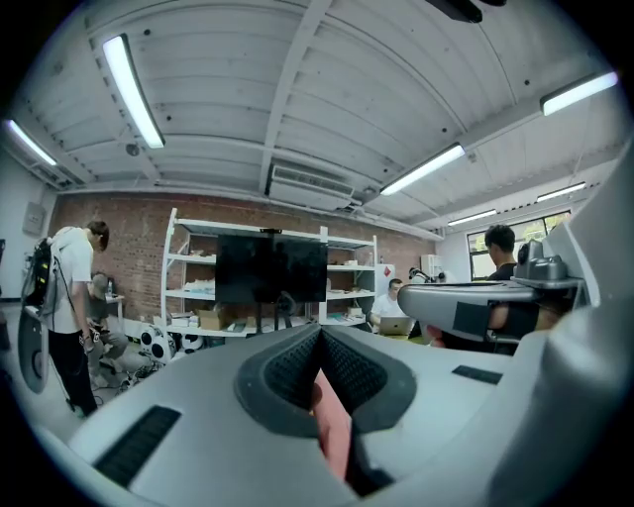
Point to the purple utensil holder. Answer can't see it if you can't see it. can't see it
Give an estimate of the distance between the spot at pixel x=393, y=207 and the spot at pixel x=269, y=198. Use m. No need to be exact. 2.7 meters
Can you tell how far the ruler is from the camera (m)? No need to be exact. Answer can't see it if you can't see it. can't see it
What is the range offset of the spot at pixel x=314, y=170 behind the dark screen at x=269, y=269 (m)? No need to be exact. Answer can't see it if you can't see it. 0.5 meters
